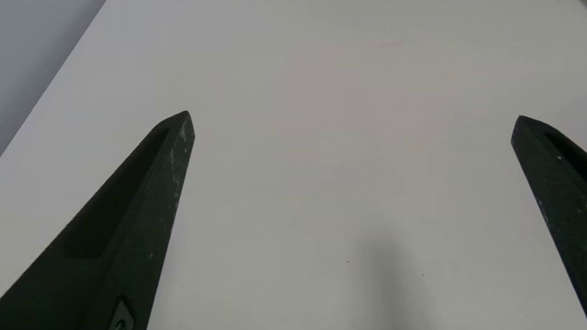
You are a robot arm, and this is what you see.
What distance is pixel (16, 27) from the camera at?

approximately 34.5 centimetres

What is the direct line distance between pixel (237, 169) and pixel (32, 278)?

approximately 17.8 centimetres

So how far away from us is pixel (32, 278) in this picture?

approximately 7.3 centimetres

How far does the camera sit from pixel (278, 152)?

approximately 25.2 centimetres

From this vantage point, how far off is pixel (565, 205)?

approximately 9.4 centimetres

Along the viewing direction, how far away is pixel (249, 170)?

approximately 24.7 centimetres

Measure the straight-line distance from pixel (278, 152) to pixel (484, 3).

approximately 20.6 centimetres

